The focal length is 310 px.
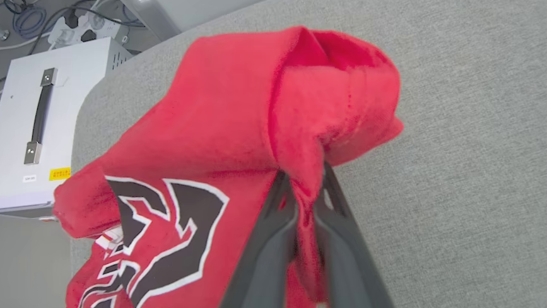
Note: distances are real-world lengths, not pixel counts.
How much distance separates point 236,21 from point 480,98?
9.63 inches

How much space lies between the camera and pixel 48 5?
100.9cm

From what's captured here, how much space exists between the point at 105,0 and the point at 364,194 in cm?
101.2

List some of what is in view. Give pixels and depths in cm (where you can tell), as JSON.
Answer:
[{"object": "white box", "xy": [34, 129], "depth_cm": 60.0}, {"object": "garment", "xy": [204, 122]}]

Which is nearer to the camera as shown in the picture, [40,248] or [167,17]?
[167,17]

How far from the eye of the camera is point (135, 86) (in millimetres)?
331

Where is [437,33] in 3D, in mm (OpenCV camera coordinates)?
(137, -101, 246)

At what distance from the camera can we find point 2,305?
73.2 cm

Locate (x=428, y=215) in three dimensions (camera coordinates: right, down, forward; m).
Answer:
(0.108, 0.043, 0.208)

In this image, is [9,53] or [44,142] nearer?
[44,142]

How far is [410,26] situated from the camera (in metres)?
0.255

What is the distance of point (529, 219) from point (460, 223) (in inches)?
1.72

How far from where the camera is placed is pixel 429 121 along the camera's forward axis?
226 mm

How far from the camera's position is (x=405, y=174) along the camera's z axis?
0.719ft

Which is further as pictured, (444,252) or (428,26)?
(428,26)

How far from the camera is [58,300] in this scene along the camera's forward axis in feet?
2.292

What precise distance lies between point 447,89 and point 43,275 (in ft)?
2.930

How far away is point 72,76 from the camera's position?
2.052ft
